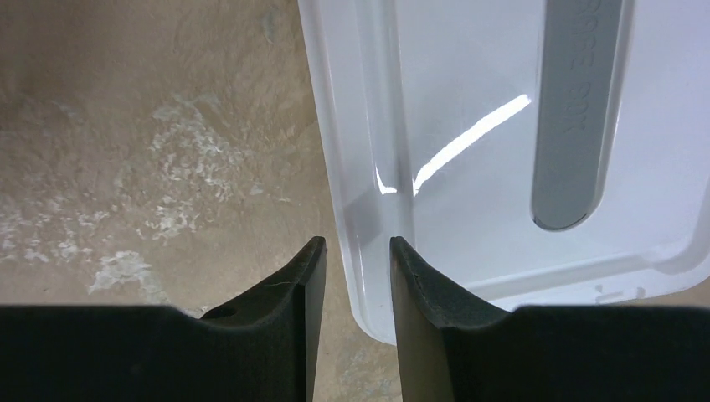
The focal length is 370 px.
Prompt: Camera-wise, pixel (606,315) or pixel (107,227), which is closer?
Response: Pixel (606,315).

Prompt: How much farther off is pixel (635,294) than pixel (675,153)?
Response: About 0.029 m.

Prompt: Depth comparison between pixel (19,158) and pixel (669,184): which is farther?
Response: Pixel (669,184).

Prompt: How much distance separates the camera from pixel (305,116)?
Response: About 0.159 m.

Prompt: Please determine how far apart pixel (675,153) and pixel (107,227) are.
Response: About 0.274 m.

